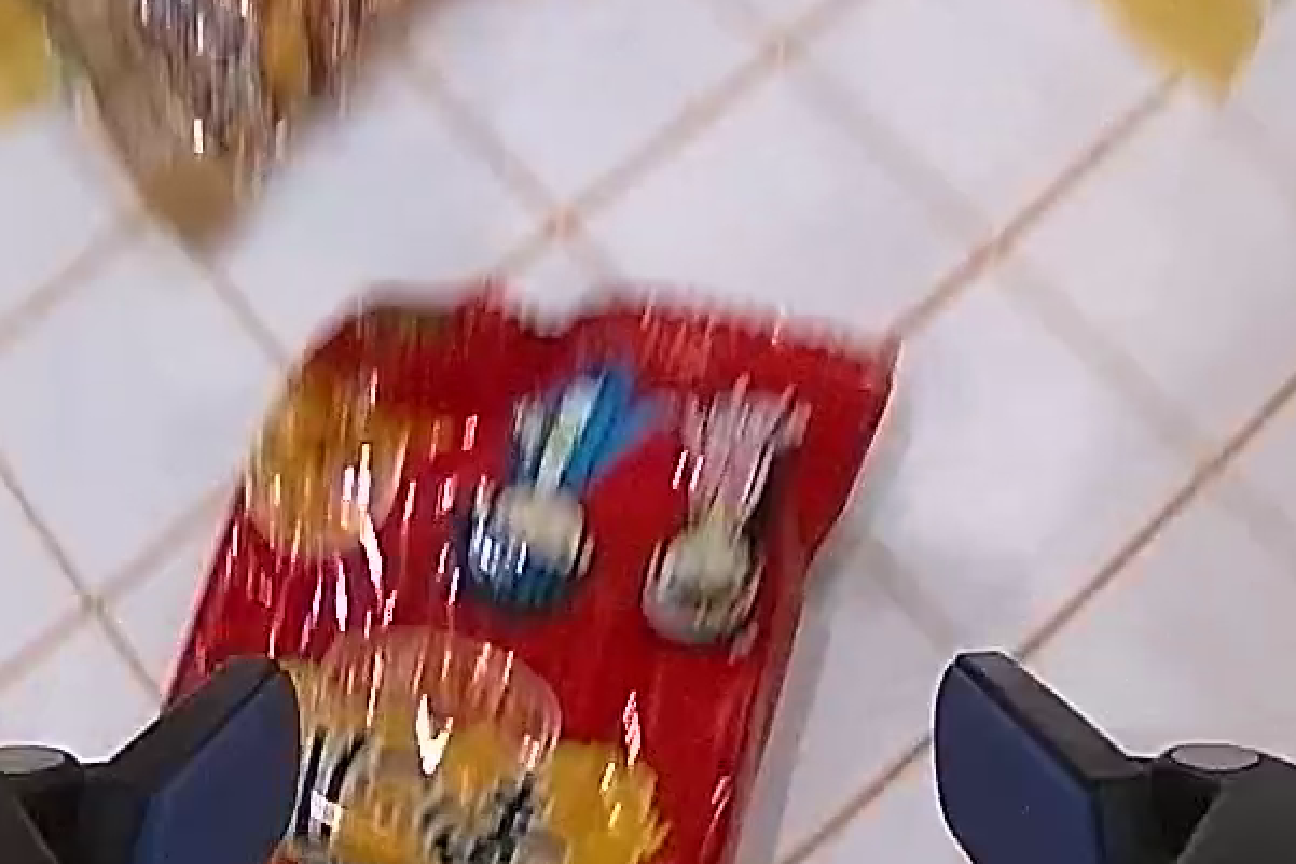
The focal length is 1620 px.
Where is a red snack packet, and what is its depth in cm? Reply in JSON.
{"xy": [518, 554], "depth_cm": 20.7}
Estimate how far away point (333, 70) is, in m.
0.26
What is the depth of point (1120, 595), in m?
0.22
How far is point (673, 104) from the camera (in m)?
0.26
